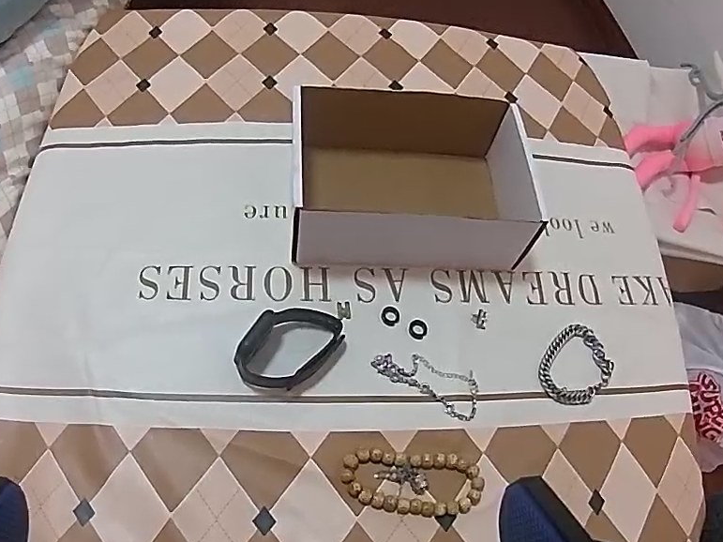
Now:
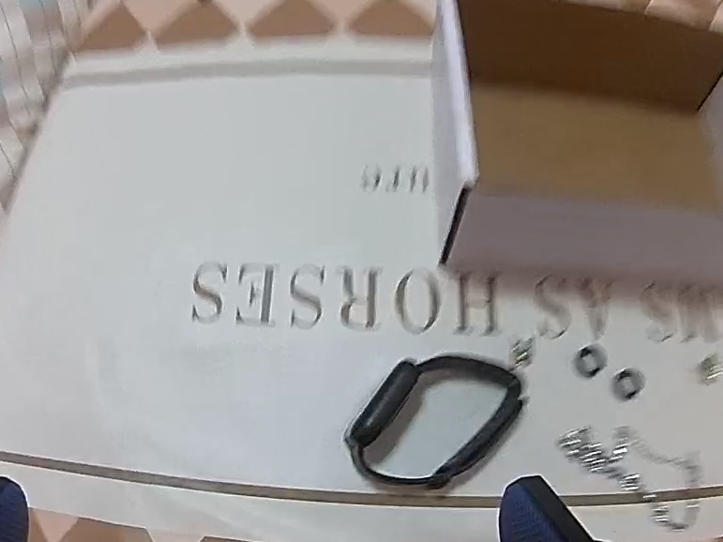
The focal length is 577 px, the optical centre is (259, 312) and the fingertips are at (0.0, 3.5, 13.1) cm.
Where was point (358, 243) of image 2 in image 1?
[241, 250]
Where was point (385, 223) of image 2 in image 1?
[259, 238]
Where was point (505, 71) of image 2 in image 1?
[336, 140]
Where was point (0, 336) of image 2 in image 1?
[6, 313]
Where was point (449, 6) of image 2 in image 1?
[297, 99]
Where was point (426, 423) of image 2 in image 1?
[283, 353]
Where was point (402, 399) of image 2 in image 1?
[267, 336]
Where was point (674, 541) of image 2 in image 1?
[462, 427]
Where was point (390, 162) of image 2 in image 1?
[262, 203]
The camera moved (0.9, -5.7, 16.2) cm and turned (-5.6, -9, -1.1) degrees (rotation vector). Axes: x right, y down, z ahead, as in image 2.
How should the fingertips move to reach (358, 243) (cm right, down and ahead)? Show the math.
Same point in image 1: (241, 250)
Lens distortion: small
With the camera's turn undone = (241, 250) rotated by (5.6, 9, 1.1) degrees = (334, 192)
Parallax in y = 192 - 243 = -51 px
Pixels from centre = 192 - 312 = -120 px
Depth = (focal length * move down - pixels from centre * move ahead) / parallax = (577 * (-5.7) - (-120) * 16.2) / (-51) = (-3288.9 - (-1944)) / (-51) = -1344.9 / (-51) = 26.4 cm
Right of the camera = (x - centre x) * depth / focal length = (358 - 259) * 26.4 / 577 = 4.5 cm
Down from the camera = (y - centre y) * depth / focal length = (243 - 312) * 26.4 / 577 = -3.2 cm
Offset = (right, down, depth) - fingertips = (4.5, -3.2, 26.4) - (0.0, 3.5, 13.1) = (4.5, -6.7, 13.3) cm
Would the fingertips close on that exact spot? no
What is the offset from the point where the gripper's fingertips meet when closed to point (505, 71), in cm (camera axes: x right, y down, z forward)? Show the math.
Same point in image 1: (336, 140)
Lens distortion: too large to triangulate
Depth by eye ≈ 28.0 cm
Right of the camera ≈ 13.7 cm
Down from the camera ≈ -13.4 cm
Offset = (right, down, depth) - fingertips = (13.7, -13.4, 28.0) - (0.0, 3.5, 13.1) = (13.7, -16.9, 14.9) cm
Would the fingertips close on that exact spot? no
